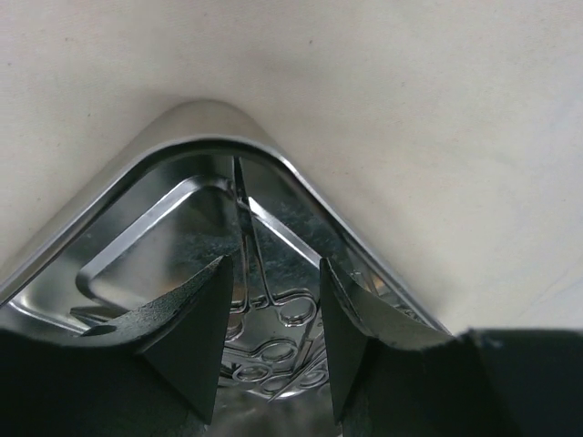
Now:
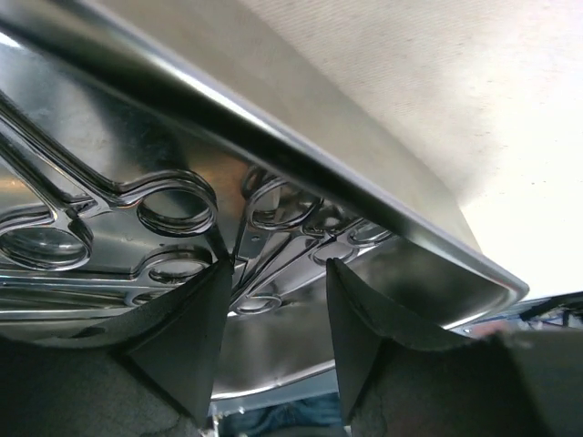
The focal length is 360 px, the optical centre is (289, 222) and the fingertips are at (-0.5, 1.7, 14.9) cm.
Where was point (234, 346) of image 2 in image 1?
[287, 424]
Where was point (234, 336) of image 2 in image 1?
[287, 413]
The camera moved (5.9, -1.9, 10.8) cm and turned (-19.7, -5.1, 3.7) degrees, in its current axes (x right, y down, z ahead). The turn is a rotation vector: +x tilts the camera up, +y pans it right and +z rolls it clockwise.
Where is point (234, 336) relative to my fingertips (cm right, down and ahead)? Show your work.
Same point in image 1: (287, 413)
Lens distortion: small
Without the rotation = (287, 413) rotated by (19.7, 5.1, -3.7) degrees = (325, 273)
Disparity in x = 325 - 234 = 91 px
Pixels from centre = 325 - 289 = 36 px
Depth = (focal length * move right - pixels from centre * move ahead) / disparity = (360 * 5.9 - 36 * 10.8) / 91 = (2124 - 388.8) / 91 = 1735.2 / 91 = 19.1 cm
Right of the camera = (x - centre x) * depth / focal length = (234 - 289) * 19.1 / 360 = -2.9 cm
Down from the camera = (y - centre y) * depth / focal length = (336 - 222) * 19.1 / 360 = 6.0 cm
Offset = (right, down, depth) - fingertips = (-2.9, 6.0, 19.1) - (-0.5, 1.7, 14.9) = (-2.4, 4.3, 4.2) cm
Is that point where the fingertips would close? no
